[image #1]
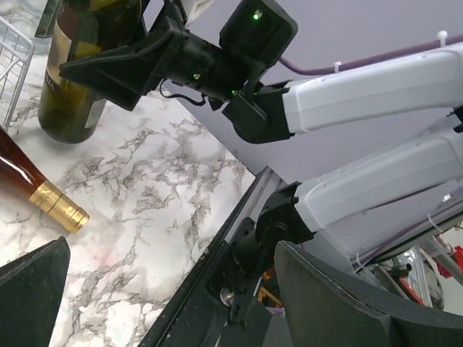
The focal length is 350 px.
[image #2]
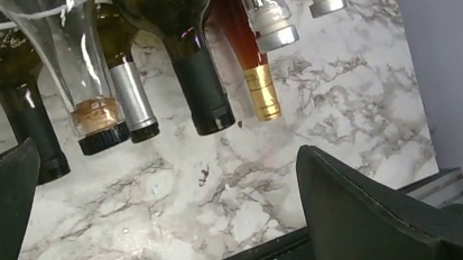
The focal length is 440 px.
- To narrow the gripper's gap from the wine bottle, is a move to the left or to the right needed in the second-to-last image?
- left
